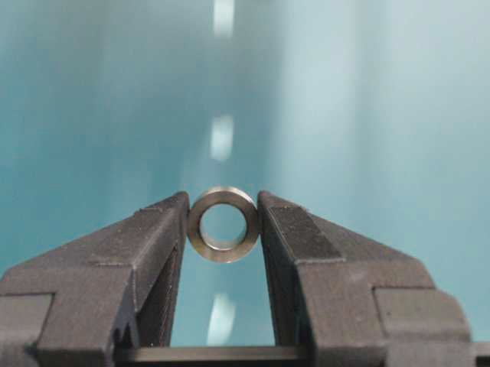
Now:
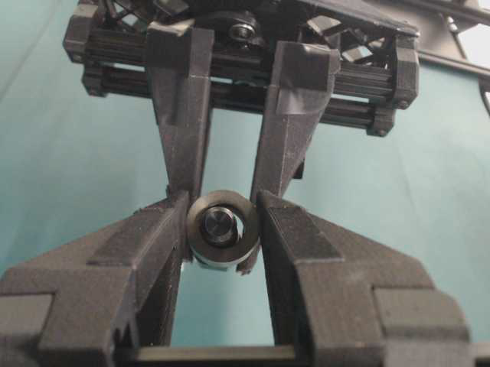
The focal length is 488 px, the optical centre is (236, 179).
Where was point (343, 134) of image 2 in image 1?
out of view
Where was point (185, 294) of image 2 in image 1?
[231, 114]
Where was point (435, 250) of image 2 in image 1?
[472, 53]
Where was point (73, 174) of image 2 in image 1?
[121, 15]
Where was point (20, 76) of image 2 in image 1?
out of view
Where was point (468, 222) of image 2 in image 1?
out of view
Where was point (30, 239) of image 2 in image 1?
[95, 79]
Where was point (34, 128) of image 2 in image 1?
out of view
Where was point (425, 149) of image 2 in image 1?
out of view
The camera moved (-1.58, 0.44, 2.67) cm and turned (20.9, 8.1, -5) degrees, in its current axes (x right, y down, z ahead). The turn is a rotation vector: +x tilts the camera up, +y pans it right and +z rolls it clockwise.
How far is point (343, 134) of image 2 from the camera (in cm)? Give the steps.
In image 1: out of view, so can't triangulate
Depth ~ 30.8 cm
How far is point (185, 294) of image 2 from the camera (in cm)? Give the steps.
In image 1: (231, 114)
Lens distortion: small
Without the rotation = (231, 114) rotated by (-20.9, -8.1, 5) degrees = (158, 291)
Shift in x = 158 - 185 = -27 px
Pixels from centre = 158 - 236 = -78 px
Depth = (focal length * move right - pixels from centre * move ahead) / shift = (488 * (-1.58) - (-78) * 2.67) / (-27) = (-771.04 - (-208.26)) / (-27) = -562.78 / (-27) = 20.8 cm
